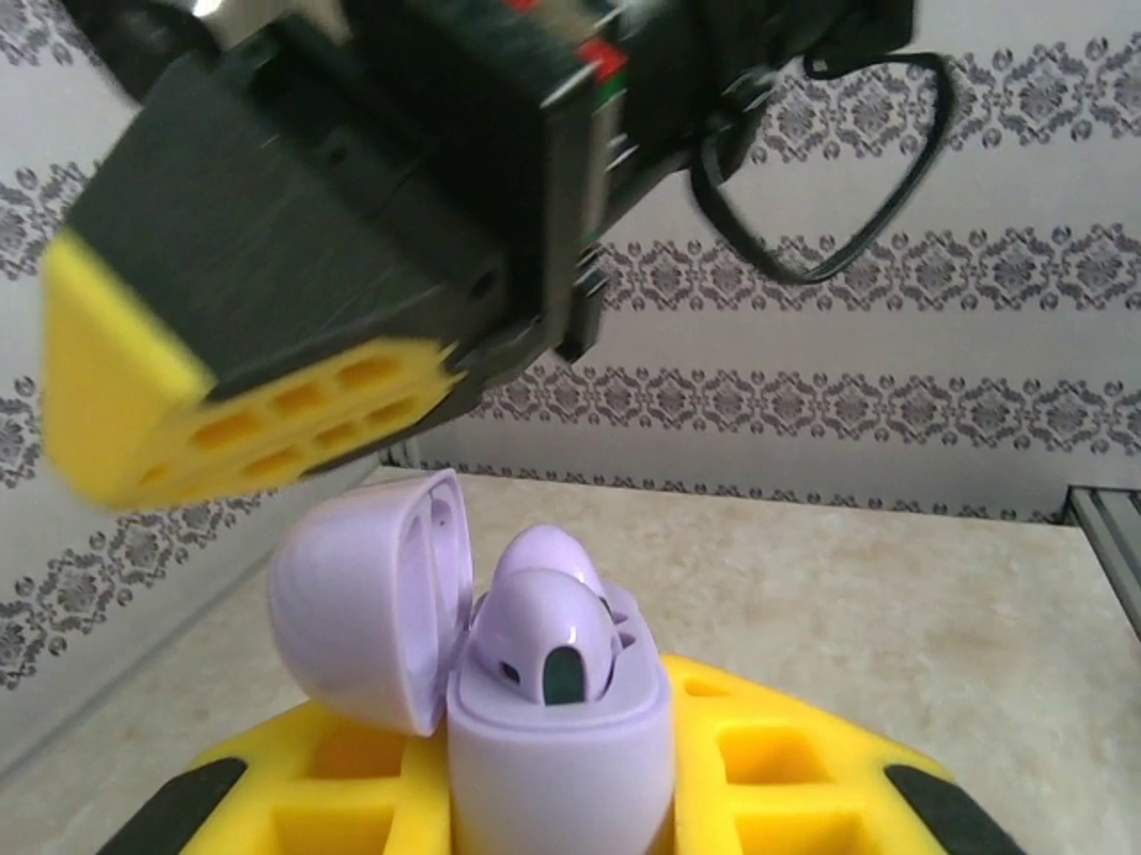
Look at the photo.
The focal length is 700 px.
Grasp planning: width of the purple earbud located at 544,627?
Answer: 1.3 centimetres
